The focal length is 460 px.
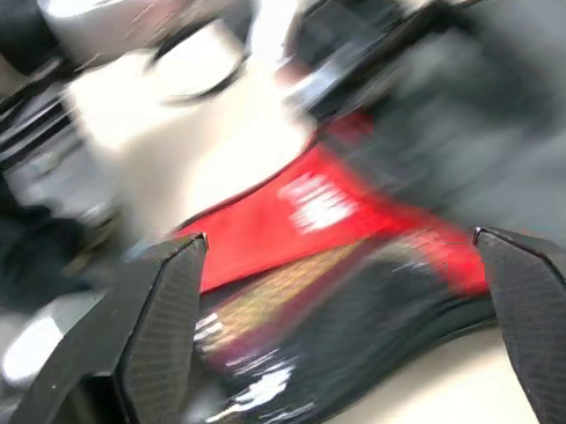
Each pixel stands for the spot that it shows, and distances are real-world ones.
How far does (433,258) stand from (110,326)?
0.15 metres

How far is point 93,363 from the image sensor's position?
0.06 m

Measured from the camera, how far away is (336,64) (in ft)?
0.64

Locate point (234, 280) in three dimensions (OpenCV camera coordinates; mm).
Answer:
(-22, 32, 217)

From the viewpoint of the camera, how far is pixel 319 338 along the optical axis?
0.628ft

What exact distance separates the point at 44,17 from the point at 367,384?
237 mm

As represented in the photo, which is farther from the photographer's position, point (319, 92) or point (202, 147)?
point (202, 147)

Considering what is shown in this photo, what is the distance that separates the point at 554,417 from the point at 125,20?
0.25 metres

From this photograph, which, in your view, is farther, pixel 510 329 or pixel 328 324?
pixel 328 324

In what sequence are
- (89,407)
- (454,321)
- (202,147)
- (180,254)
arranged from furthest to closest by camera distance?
(202,147), (454,321), (180,254), (89,407)

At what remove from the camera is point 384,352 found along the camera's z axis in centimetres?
18.5

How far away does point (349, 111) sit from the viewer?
0.718ft

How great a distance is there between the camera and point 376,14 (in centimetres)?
19.7

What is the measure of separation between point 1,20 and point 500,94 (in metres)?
0.26

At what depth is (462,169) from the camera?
216mm

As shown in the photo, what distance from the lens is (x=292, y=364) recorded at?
0.19 metres

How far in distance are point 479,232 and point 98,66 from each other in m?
0.24

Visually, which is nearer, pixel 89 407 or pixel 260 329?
pixel 89 407

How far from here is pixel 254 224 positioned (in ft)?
0.75

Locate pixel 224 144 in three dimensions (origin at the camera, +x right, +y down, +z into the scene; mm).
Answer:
(-40, -47, 317)

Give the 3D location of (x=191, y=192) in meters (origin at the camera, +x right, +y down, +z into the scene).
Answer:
(-0.059, -0.013, 0.302)

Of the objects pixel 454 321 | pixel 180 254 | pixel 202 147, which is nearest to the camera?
pixel 180 254

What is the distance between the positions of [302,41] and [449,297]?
0.13 m
